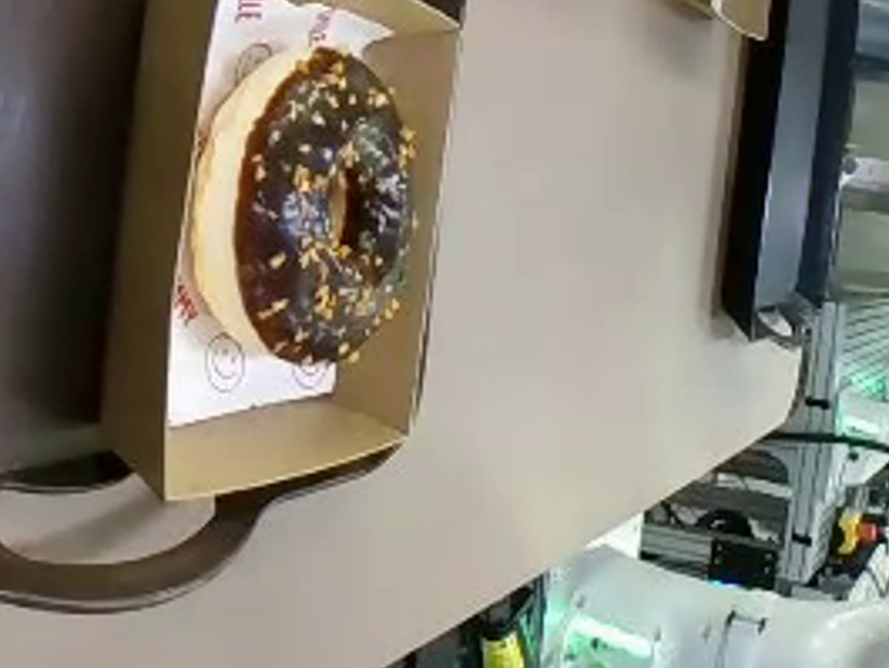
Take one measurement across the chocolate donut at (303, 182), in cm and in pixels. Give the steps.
Physical size ≈ 9.0 cm
Edges: (296, 364), (309, 52)
Apparent size = sqrt((309 - 296)^2 + (364 - 52)^2) = 312 px
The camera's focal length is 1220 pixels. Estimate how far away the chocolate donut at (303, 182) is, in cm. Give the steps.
Depth = focal length * physical size / apparent size = 1220 * 9.0 / 312 = 35.2 cm
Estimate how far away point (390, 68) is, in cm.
38.5
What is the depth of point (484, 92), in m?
0.498
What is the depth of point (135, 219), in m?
0.296
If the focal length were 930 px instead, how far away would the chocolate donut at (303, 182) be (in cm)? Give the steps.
Depth = focal length * physical size / apparent size = 930 * 9.0 / 312 = 26.8 cm
